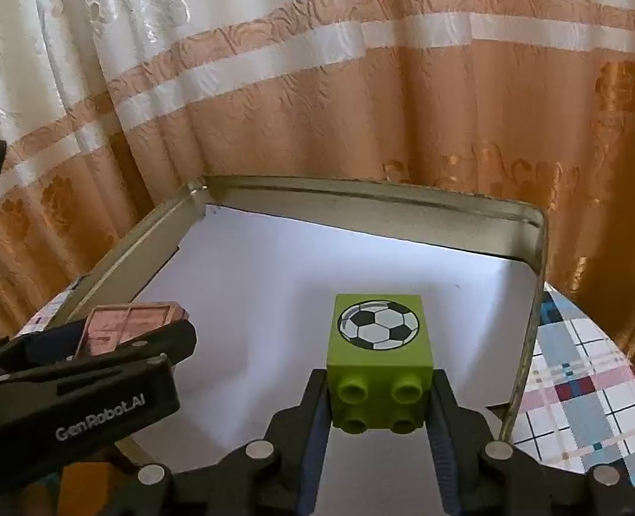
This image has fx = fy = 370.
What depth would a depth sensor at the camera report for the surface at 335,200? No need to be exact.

Around 0.25 meters

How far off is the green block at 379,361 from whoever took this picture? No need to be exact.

Around 0.10 meters

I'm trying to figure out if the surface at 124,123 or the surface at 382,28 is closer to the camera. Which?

The surface at 382,28

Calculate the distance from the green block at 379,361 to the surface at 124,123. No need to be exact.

Around 0.41 meters

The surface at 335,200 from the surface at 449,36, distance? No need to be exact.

Around 0.19 meters

